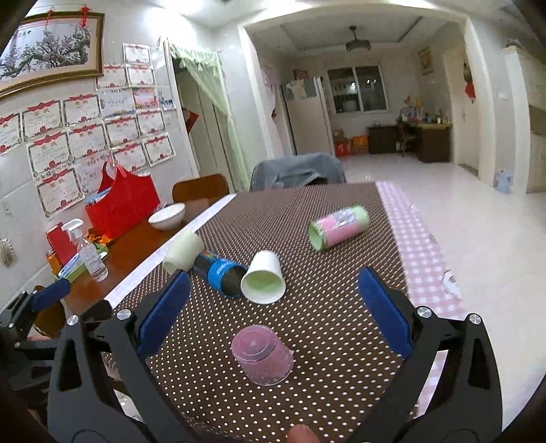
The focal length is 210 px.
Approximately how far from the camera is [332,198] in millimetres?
689

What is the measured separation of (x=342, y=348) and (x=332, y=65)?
5245mm

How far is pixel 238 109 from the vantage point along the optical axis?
7.586ft

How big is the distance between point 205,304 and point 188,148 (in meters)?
1.593

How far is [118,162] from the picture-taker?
1000mm

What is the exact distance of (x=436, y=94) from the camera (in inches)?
104.80

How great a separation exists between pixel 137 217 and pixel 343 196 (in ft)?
3.218

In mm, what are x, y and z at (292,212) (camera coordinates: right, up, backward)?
(59, -4, -654)

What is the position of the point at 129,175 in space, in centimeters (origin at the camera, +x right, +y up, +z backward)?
(-73.8, 18.1, -88.4)

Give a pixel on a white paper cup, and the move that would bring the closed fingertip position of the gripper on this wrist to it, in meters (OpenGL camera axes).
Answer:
(263, 283), offset (-0.019, -0.087, -0.213)

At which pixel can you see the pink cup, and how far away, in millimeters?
[263,354], 184 millimeters

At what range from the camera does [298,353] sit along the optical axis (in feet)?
0.772

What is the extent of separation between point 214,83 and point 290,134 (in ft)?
6.542

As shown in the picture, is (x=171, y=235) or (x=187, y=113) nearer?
(x=171, y=235)

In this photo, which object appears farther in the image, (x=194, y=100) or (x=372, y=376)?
(x=194, y=100)

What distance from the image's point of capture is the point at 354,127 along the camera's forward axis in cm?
444.4

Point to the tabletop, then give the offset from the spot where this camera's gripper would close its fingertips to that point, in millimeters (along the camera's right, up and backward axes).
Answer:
(330, 278), offset (101, -87, -230)

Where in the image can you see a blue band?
(222, 274)

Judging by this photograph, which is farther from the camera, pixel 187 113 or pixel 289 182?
pixel 187 113

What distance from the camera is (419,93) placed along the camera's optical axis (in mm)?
3403

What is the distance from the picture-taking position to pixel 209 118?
231.0cm
